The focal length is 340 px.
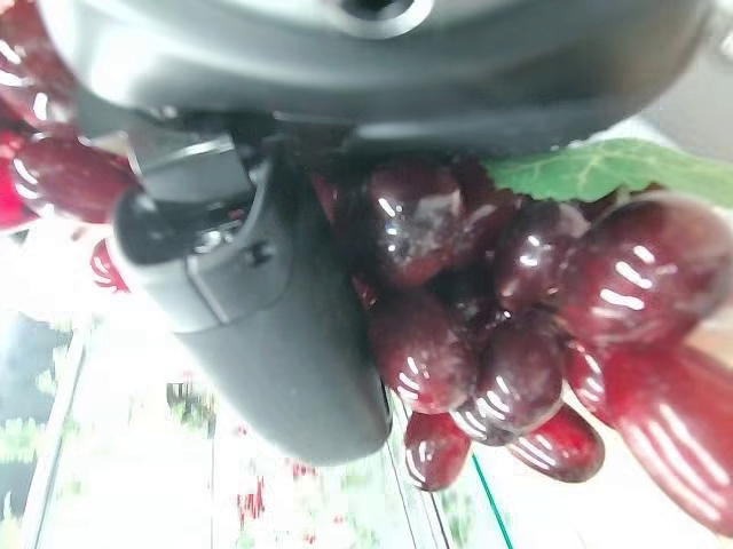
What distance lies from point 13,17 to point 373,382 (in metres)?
0.124

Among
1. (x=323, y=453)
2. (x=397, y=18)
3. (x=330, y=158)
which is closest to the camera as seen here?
(x=397, y=18)

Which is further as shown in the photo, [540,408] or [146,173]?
[540,408]

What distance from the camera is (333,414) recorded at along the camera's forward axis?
0.087 m

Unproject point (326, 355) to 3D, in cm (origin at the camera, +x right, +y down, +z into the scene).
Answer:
(-0.8, 1.5, 7.5)

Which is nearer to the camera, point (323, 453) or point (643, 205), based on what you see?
point (643, 205)

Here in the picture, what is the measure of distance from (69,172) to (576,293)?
0.384ft

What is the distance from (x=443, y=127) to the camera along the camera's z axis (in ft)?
0.206

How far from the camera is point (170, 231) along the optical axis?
6.1cm

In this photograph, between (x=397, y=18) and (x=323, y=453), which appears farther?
(x=323, y=453)

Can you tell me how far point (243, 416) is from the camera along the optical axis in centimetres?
8.6

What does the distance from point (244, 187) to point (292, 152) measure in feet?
0.042

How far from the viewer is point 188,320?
0.203 ft

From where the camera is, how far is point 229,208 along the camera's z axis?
0.189ft

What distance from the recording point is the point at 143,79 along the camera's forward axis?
1.85 inches

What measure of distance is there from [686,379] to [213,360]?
8.8cm

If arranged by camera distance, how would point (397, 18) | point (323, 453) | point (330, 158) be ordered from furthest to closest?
point (323, 453), point (330, 158), point (397, 18)

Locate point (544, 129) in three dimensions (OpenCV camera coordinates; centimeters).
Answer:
(3.4, -2.9, 6.4)

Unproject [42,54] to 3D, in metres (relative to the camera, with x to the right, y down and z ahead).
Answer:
(-0.073, -0.053, 0.077)

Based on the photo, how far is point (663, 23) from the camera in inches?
2.03

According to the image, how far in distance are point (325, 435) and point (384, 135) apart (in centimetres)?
7.5

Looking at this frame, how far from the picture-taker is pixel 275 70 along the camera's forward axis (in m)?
0.045

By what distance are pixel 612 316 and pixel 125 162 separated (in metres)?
0.111
